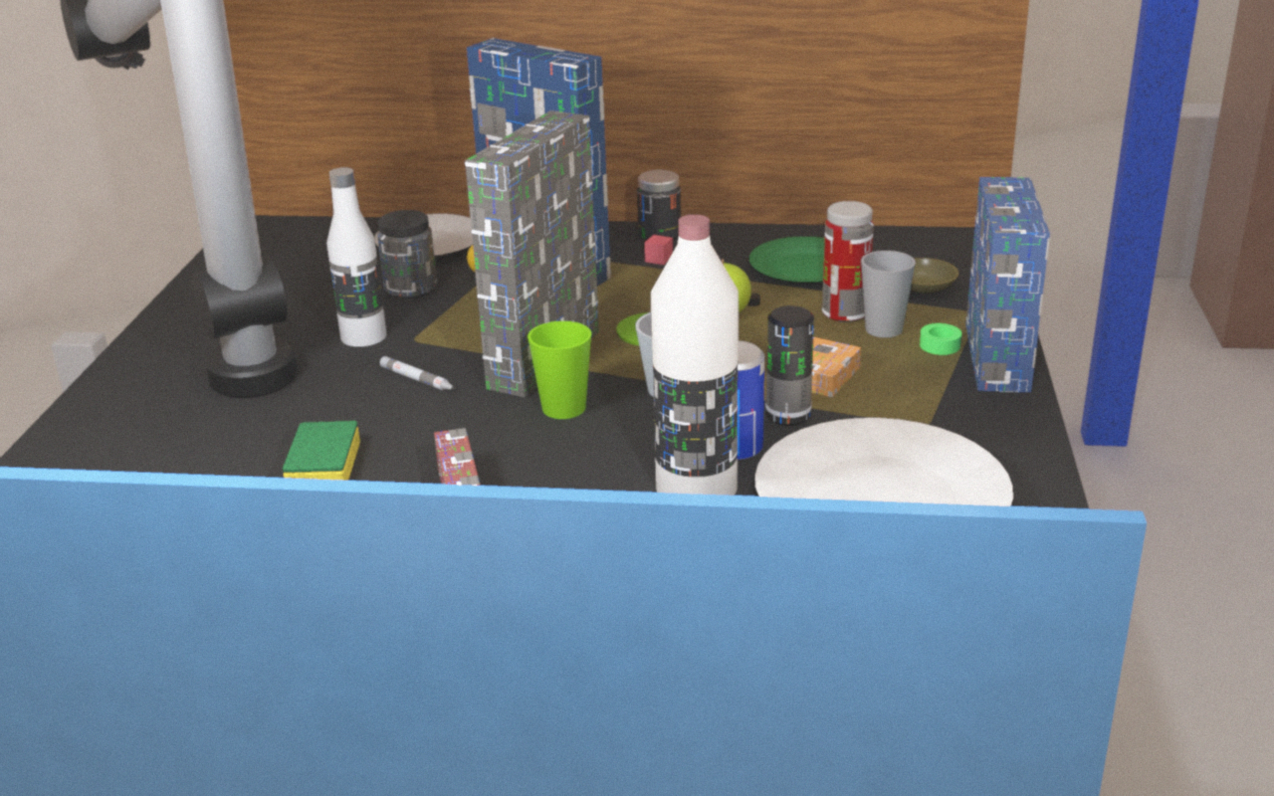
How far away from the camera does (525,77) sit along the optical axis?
6.233 ft

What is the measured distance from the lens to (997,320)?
1669mm

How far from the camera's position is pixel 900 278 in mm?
1800

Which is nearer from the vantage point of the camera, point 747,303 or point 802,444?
point 802,444

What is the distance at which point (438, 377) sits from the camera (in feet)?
5.766

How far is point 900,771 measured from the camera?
146.4 centimetres

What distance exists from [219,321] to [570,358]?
0.431m

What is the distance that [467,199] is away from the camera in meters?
2.340

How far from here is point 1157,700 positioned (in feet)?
8.158

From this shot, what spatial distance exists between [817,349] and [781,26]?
24.80 inches

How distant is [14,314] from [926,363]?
2.989 metres

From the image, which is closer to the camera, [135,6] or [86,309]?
[135,6]

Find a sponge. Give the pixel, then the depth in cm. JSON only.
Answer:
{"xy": [322, 451], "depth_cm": 158.1}

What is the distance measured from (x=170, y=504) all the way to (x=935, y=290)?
1052 millimetres

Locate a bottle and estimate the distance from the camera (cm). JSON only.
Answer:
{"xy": [353, 267], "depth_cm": 181.7}

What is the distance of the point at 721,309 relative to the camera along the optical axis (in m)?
1.405

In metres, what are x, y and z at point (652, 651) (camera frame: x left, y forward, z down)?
(-0.015, 1.424, 0.254)

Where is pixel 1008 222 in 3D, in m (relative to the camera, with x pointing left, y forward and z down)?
(-0.429, 1.639, -0.203)
